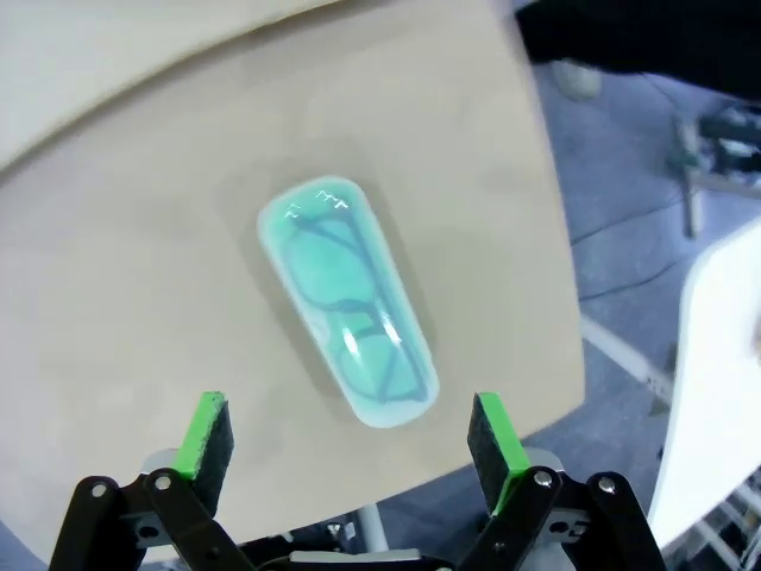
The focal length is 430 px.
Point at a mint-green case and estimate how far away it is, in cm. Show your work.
Location: (346, 312)
Endpoints: (306, 327), (399, 279)
Apparent size = √((399 − 306)² + (327 − 279)²) = 105 px
Physical size ≈ 6.2 cm
Depth = focal length × physical size ÷ apparent size = 430 × 6.2 ÷ 105 = 25.4 cm
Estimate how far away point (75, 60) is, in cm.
15.1
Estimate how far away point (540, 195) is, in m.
0.274
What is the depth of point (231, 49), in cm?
20.4
